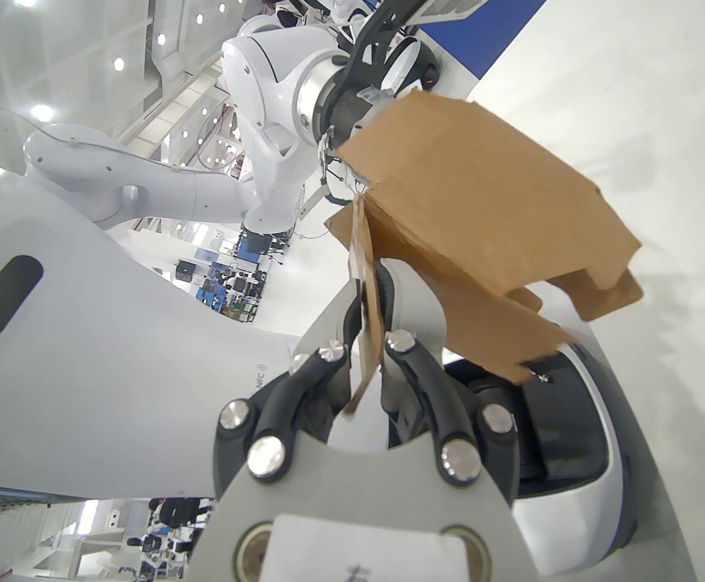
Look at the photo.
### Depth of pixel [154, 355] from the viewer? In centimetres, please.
Around 24.0 cm.

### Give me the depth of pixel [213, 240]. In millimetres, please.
Around 5749 mm.

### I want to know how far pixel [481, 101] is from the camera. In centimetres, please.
Around 49.4 cm.

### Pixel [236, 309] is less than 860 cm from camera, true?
Yes.

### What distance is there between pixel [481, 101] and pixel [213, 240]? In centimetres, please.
Around 629.9 cm.

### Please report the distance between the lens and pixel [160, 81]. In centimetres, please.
Around 444.0 cm.

